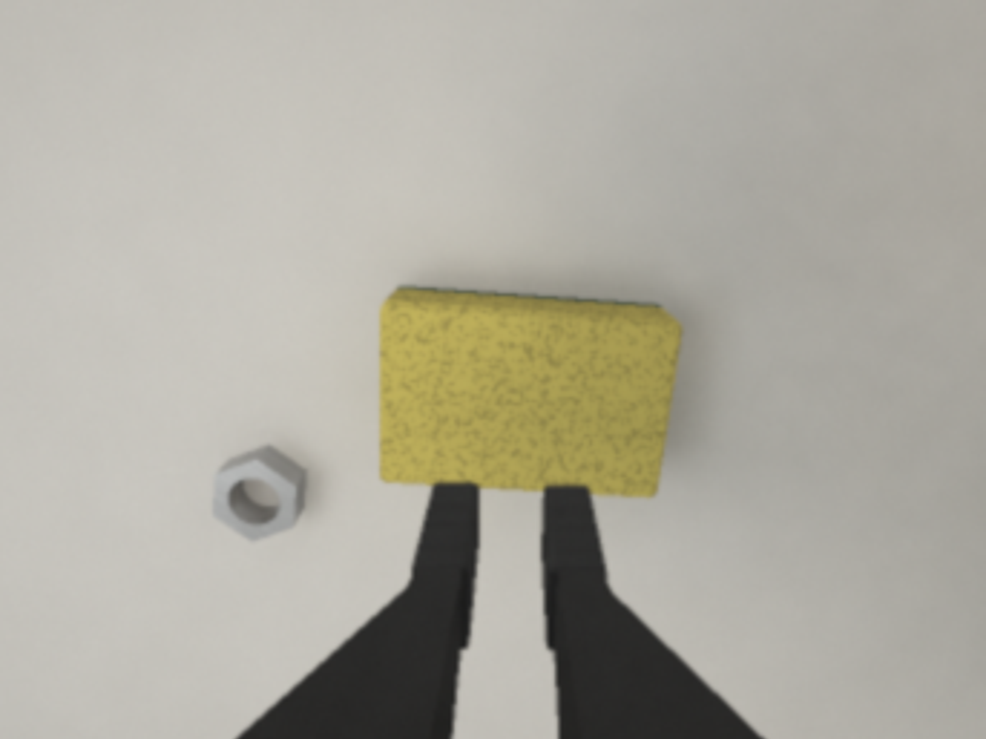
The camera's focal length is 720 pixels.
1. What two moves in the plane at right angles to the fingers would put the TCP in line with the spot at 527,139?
Right 5 millimeters, then up 80 millimeters
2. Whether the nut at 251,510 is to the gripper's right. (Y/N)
N
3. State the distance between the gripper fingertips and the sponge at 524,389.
102 millimeters
